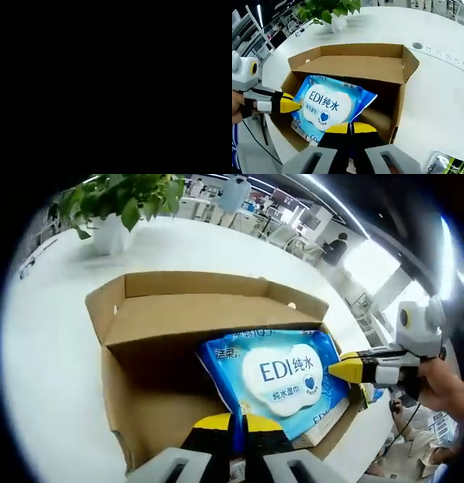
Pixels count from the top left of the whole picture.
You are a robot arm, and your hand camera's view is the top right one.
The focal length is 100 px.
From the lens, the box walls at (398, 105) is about 11.1 cm away.
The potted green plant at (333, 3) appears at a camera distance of 33.5 cm.
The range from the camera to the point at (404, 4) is 153.7 cm.
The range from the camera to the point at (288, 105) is 17.0 cm.
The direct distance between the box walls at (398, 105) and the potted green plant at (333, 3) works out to 50.1 cm.
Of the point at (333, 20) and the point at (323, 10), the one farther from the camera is the point at (333, 20).
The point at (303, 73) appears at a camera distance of 23.0 cm.
